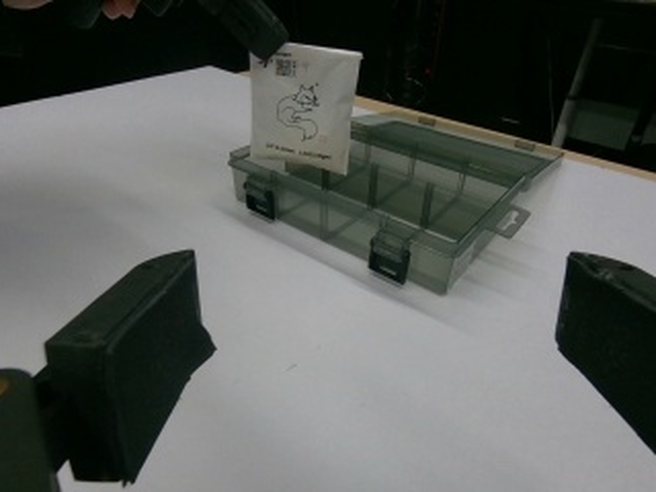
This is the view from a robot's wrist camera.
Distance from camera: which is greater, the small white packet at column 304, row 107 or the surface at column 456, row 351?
It would be the small white packet at column 304, row 107.

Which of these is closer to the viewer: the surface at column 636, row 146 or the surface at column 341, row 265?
The surface at column 341, row 265, by the look of it.

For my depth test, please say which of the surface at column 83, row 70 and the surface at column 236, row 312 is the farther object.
The surface at column 83, row 70 is more distant.

